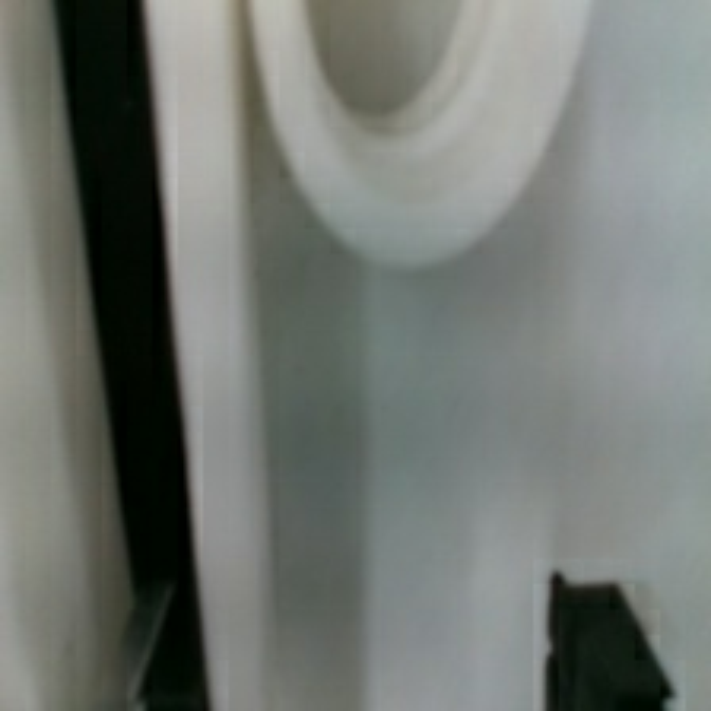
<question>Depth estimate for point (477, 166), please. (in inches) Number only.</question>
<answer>3.1</answer>
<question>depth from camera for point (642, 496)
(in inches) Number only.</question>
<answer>4.1</answer>
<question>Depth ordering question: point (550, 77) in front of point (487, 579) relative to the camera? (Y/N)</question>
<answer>Y</answer>
